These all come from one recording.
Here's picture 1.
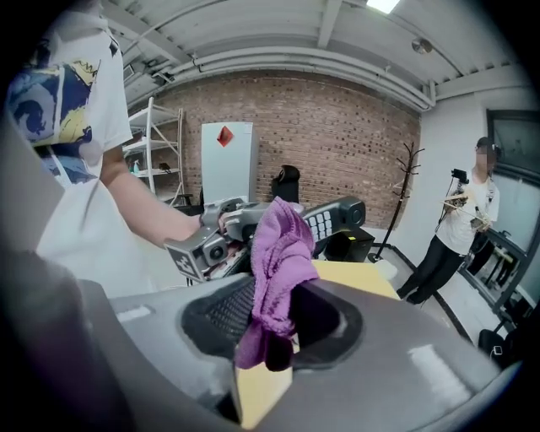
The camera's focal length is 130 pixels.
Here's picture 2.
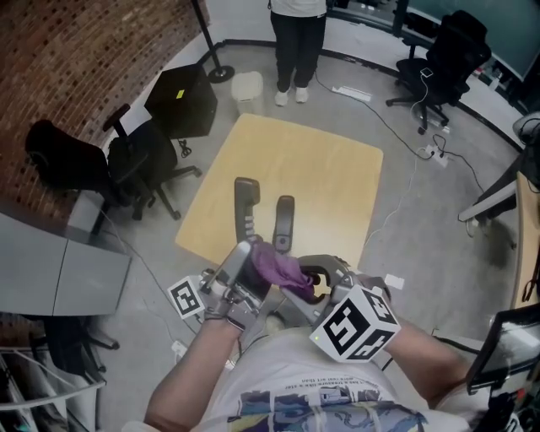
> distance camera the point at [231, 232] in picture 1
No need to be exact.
The point at [231, 232] in picture 1 appears at a camera distance of 17 cm.
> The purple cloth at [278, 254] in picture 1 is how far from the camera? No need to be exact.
Seen from the camera, the purple cloth at [278, 254] in picture 1 lies at a depth of 10 cm.
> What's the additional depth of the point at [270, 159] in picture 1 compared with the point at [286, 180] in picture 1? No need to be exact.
The depth gap between the point at [286, 180] in picture 1 and the farther point at [270, 159] in picture 1 is 39 cm.
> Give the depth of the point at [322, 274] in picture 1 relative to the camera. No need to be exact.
The z-distance from the camera to the point at [322, 274] in picture 1 is 50 cm.
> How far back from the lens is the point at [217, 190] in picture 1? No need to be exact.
The depth at the point at [217, 190] in picture 1 is 125 cm.
